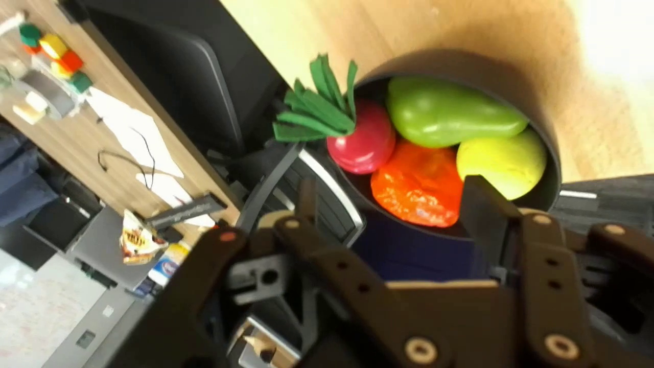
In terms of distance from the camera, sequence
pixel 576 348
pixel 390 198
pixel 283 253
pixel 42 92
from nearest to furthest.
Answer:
pixel 576 348
pixel 283 253
pixel 390 198
pixel 42 92

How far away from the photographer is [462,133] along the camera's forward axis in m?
0.251

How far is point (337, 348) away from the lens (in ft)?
0.247

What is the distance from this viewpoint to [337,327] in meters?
0.082

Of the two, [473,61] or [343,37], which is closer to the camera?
[473,61]

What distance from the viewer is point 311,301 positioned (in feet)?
0.309

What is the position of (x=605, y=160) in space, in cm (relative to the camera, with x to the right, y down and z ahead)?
(20.0, -1.8, 27.0)

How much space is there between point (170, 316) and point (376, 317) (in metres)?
0.044

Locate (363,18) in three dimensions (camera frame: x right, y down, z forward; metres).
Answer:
(0.027, -0.127, 0.286)

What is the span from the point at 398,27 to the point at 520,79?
0.093 meters

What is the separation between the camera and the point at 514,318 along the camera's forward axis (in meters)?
0.082

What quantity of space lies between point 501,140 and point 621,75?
7.6 cm

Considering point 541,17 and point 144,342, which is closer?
point 144,342

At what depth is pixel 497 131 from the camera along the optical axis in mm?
241

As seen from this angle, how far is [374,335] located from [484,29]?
0.239m

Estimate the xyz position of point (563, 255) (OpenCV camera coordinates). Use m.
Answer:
(0.058, 0.017, 0.092)

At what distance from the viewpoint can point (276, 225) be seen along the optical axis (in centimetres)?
11.4

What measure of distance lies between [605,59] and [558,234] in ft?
0.592

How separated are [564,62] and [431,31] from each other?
87mm

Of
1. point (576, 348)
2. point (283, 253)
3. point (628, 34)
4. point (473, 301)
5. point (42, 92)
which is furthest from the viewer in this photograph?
point (42, 92)

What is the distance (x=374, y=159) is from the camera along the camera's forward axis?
27.7 centimetres

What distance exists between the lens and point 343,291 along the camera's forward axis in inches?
3.18

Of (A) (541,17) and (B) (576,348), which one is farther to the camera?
(A) (541,17)
